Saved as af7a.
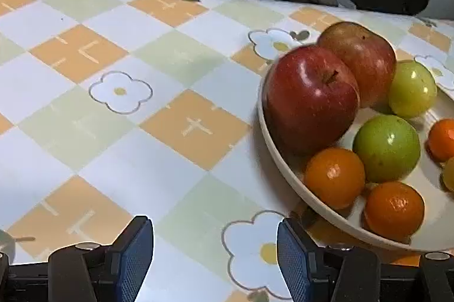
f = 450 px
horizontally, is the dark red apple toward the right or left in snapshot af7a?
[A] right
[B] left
[A]
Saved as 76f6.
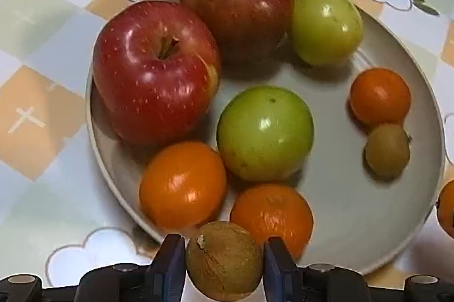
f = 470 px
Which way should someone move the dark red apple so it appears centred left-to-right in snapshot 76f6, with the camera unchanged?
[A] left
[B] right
[B]
